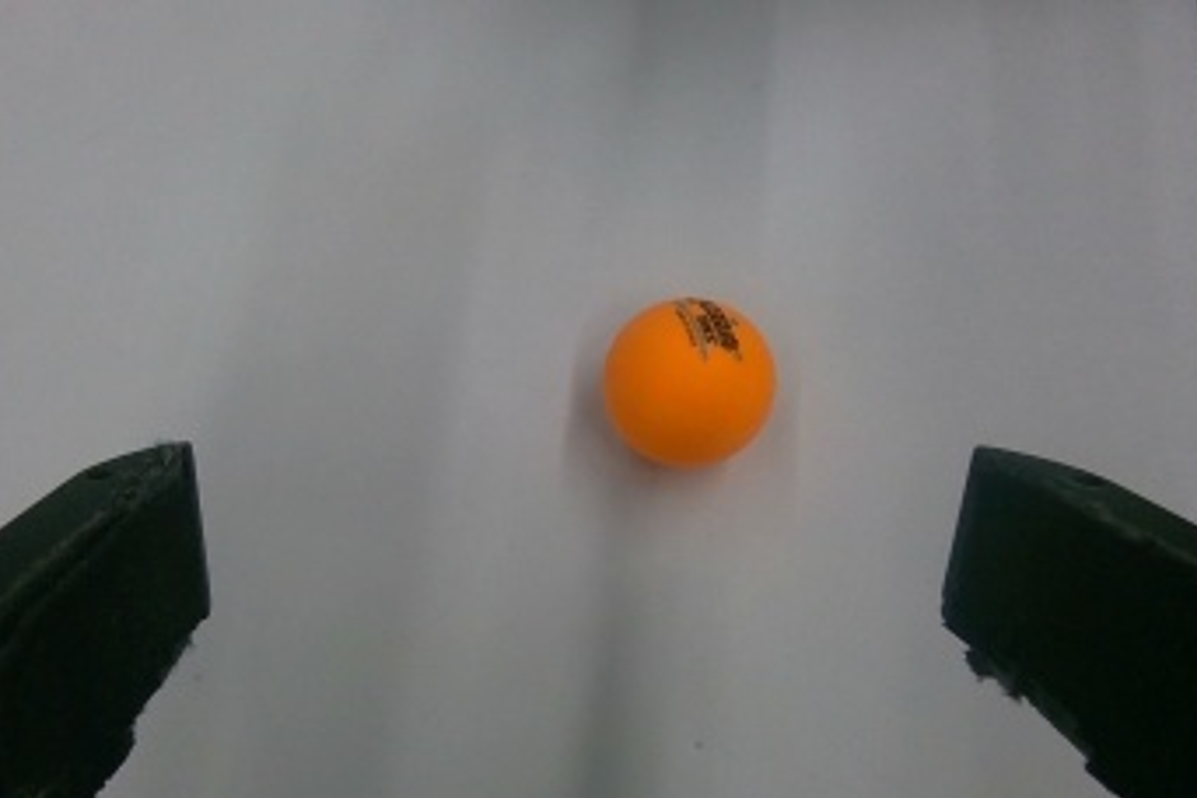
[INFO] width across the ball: 1.5 inches
